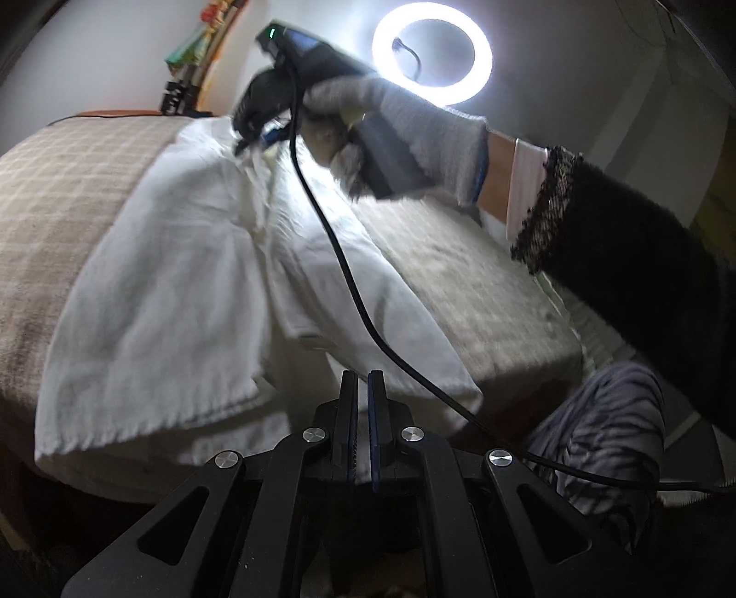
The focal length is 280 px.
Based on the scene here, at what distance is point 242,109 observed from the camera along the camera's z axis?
178 mm

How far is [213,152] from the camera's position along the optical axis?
0.291 m

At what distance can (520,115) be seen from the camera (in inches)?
27.25

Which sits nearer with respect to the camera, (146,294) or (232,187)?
(146,294)

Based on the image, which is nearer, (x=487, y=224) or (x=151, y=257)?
(x=151, y=257)

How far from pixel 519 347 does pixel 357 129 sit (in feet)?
1.070

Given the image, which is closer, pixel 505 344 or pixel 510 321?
pixel 505 344

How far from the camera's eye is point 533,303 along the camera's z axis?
0.547m

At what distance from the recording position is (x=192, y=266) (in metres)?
0.162

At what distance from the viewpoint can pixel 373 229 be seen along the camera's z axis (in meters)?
0.345

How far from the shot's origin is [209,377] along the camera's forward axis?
122 mm

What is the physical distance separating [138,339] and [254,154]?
0.835 ft

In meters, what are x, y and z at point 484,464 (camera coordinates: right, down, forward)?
(0.033, 0.044, 0.065)

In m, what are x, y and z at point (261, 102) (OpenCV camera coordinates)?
(-0.082, -0.163, 0.173)

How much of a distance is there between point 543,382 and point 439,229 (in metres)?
0.347

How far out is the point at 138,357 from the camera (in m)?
0.106

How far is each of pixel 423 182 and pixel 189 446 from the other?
193mm
